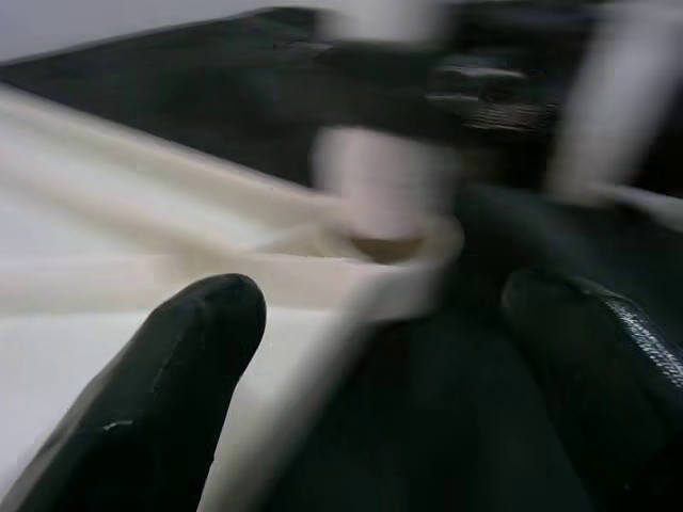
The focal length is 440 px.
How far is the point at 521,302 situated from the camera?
0.093 m

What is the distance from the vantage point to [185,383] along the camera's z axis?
64 millimetres

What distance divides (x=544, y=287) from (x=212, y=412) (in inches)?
2.64

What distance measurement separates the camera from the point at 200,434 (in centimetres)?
7.0

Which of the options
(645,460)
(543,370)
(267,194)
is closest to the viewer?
(645,460)

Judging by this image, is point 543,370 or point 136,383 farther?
point 543,370

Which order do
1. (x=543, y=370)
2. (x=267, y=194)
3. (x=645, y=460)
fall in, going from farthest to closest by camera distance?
(x=267, y=194) → (x=543, y=370) → (x=645, y=460)

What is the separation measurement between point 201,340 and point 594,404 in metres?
0.064

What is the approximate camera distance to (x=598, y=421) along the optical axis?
0.067 metres

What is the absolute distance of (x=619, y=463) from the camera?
62 millimetres

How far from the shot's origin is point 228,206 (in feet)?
0.722

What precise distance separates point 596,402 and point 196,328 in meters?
0.065

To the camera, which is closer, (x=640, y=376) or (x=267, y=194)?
(x=640, y=376)

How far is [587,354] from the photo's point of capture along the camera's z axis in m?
0.070

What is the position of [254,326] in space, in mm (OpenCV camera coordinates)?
(-20, 16, 95)

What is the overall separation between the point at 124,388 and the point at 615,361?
7.1 centimetres

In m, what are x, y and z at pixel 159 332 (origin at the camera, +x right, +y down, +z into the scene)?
(-0.030, 0.012, 0.068)

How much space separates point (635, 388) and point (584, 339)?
0.47 inches

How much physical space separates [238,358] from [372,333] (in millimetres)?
106

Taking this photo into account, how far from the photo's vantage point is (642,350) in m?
0.062

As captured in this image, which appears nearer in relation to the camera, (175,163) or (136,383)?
(136,383)

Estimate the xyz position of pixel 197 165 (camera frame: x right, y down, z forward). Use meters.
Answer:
(-0.080, -0.048, 0.229)

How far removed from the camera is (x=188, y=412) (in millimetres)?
65
